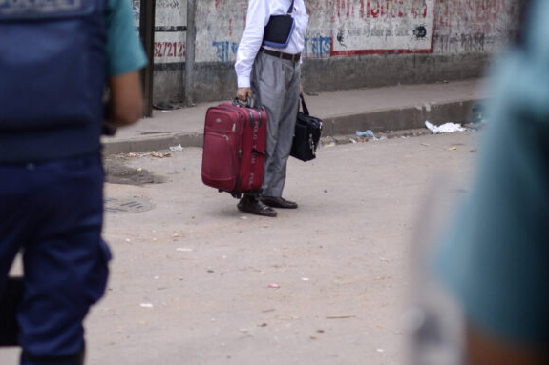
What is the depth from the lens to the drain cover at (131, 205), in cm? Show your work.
Opposite edges: (104, 206), (153, 205)
Real span across the view ≈ 34.9 cm
Apparent span = √((153 - 104)² + (206 - 205)²) = 49 px
Focal length ≈ 1100 px
Distance from the camera = focal length · real span / apparent span = 1100 · 34.9 / 49 = 783.5 cm
